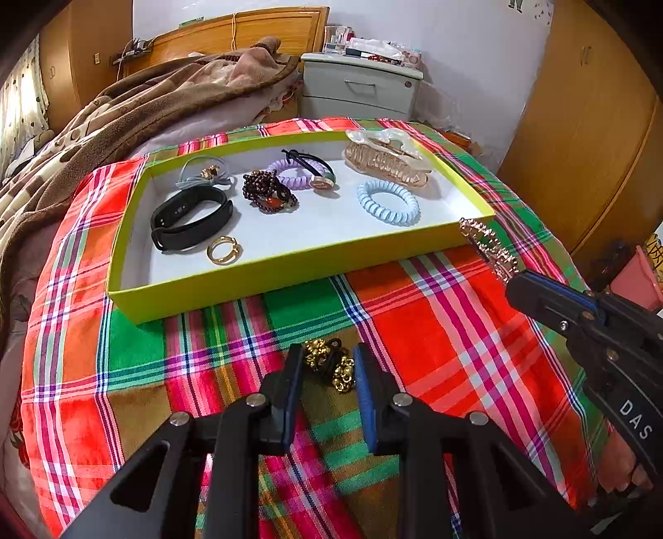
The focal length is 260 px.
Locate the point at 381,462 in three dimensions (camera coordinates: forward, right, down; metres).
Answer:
(0.100, 0.026, 0.086)

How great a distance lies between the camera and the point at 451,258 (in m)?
0.183

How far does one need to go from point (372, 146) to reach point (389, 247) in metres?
0.114

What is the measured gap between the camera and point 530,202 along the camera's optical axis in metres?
0.828

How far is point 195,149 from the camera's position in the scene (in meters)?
0.253

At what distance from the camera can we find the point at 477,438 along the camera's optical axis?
56 millimetres

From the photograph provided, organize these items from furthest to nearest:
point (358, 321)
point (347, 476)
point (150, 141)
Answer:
point (150, 141)
point (358, 321)
point (347, 476)

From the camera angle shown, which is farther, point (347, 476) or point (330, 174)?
point (330, 174)

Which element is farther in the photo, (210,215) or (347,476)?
(210,215)

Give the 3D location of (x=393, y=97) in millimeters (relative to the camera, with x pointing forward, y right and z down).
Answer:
(658, 218, -624)

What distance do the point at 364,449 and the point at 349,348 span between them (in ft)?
0.179

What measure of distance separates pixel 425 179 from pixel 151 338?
0.847ft

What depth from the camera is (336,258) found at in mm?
143

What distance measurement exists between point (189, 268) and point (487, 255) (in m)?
0.181

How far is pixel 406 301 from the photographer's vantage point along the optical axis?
0.154 m

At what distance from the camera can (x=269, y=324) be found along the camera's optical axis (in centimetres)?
13.8

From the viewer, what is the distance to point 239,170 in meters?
0.218

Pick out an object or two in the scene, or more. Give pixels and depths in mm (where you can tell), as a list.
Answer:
- black-and-gold beaded hair tie [331,365]
- lilac spiral hair tie [302,174]
- shallow yellow-green cardboard tray [265,285]: 141 mm
- plaid red-and-green cloth [435,331]: 144 mm
- gold charm [203,173]: 175 mm
- gold ring [223,249]
